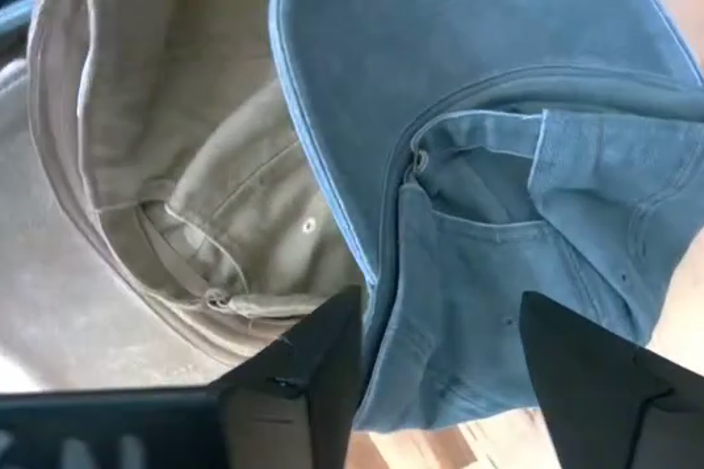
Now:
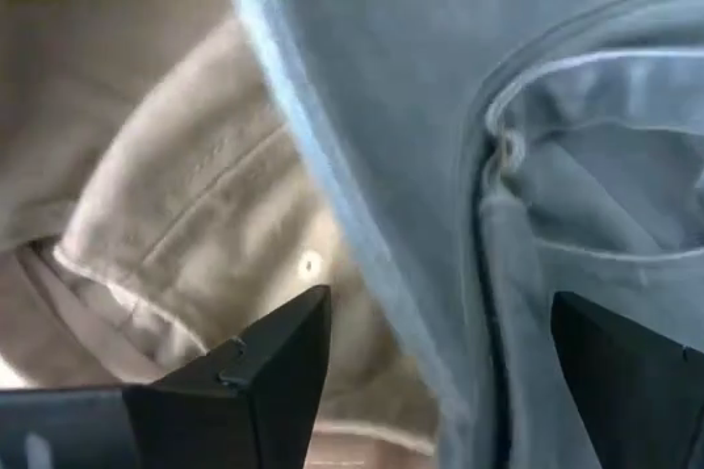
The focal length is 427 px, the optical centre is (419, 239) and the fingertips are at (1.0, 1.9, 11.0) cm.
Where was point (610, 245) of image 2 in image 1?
[482, 217]
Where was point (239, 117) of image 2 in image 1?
[272, 135]
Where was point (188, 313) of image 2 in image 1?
[234, 249]
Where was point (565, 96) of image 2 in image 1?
[456, 132]
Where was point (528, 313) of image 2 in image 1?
[419, 245]
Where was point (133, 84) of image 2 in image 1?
[213, 114]
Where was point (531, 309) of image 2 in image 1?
[422, 244]
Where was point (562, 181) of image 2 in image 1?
[461, 181]
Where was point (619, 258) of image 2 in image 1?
[484, 225]
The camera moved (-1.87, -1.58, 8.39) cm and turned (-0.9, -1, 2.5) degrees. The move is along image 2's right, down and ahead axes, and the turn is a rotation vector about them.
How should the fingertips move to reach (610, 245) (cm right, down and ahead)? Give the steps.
Match in image 1: (482, 217)
Lens distortion: small
Corrected for the turn = (482, 217) rotated by (0.9, 1, -2.5) degrees = (489, 207)
Shift in x = 489 - 610 = -121 px
Pixels from centre = 489 - 419 = 70 px
Depth = (focal length · move right - pixels from centre · move ahead) / shift = (427 · (-1.87) - 70 · 8.39) / (-121) = (-798.49 - 587.3) / (-121) = -1385.79 / (-121) = 11.5 cm
Right of the camera = (x - centre x) · depth / focal length = (610 - 419) · 11.5 / 427 = 5.1 cm
Down from the camera = (y - centre y) · depth / focal length = (245 - 239) · 11.5 / 427 = 0.2 cm
Offset = (right, down, depth) - fingertips = (5.1, 0.2, 11.5) - (1.0, 1.9, 11.0) = (4.1, -1.7, 0.5) cm
If I closed now, would that point be between the fingertips? maybe
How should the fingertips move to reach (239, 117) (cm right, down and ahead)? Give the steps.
Match in image 1: (272, 135)
Lens distortion: small
Corrected for the turn = (272, 135) rotated by (0.9, 1, -2.5) degrees = (275, 135)
Shift in x = 275 - 239 = 36 px
Pixels from centre = 275 - 419 = -144 px
Depth = (focal length · move right - pixels from centre · move ahead) / shift = (427 · (-1.87) - (-144) · 8.39) / 36 = (-798.49 - (-1208.16)) / 36 = 409.67 / 36 = 11.4 cm
Right of the camera = (x - centre x) · depth / focal length = (239 - 419) · 11.4 / 427 = -4.8 cm
Down from the camera = (y - centre y) · depth / focal length = (117 - 239) · 11.4 / 427 = -3.3 cm
Offset = (right, down, depth) - fingertips = (-4.8, -3.3, 11.4) - (1.0, 1.9, 11.0) = (-5.8, -5.2, 0.4) cm
If I closed now, would that point be between the fingertips? no
